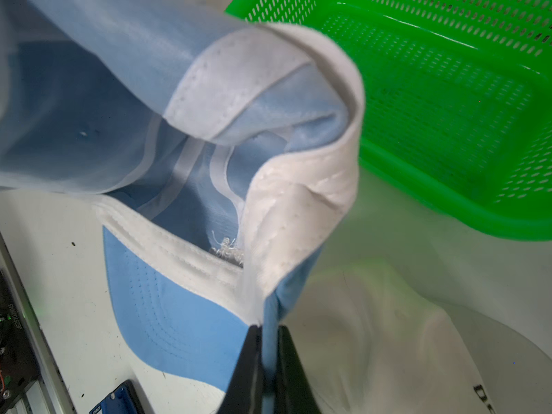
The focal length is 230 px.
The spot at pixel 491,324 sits 233 millimeters from the camera.
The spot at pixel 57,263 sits 347 millimeters from the camera.
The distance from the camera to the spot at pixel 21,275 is 354 millimeters.
